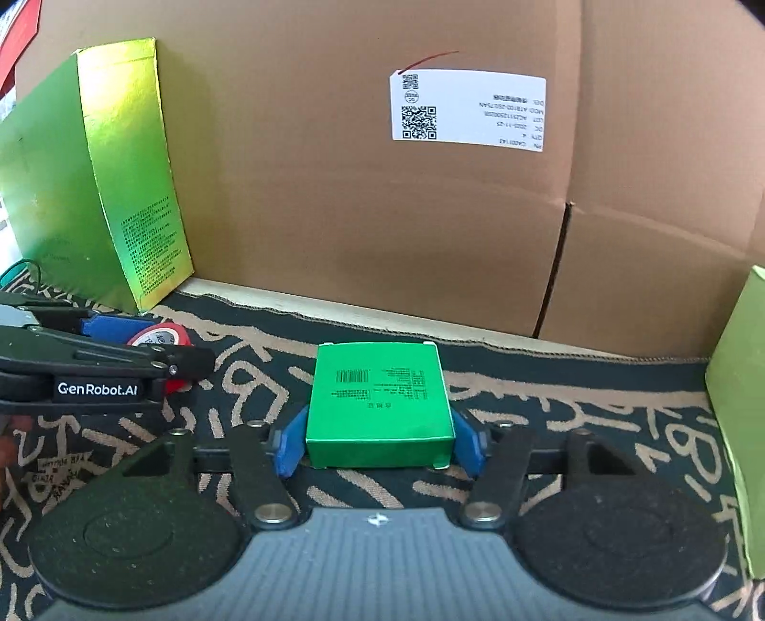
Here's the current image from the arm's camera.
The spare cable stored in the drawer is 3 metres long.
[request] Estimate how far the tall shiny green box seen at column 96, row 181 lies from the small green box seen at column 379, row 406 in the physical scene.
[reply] 8.6 inches
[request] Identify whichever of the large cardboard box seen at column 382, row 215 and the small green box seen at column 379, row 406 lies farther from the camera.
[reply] The large cardboard box
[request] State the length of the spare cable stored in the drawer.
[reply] The spare cable is 3 metres long.
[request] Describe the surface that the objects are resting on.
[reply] The objects are on a dark cloth with a light tan pattern.
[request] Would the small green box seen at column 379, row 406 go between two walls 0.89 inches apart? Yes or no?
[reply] No
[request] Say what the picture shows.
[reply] A gripper with blue pads holds a small green box in front of a large piece of cardboard, with another gripper at the left and other green boxes at the sides.
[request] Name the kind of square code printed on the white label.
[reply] A black-and-white QR code.
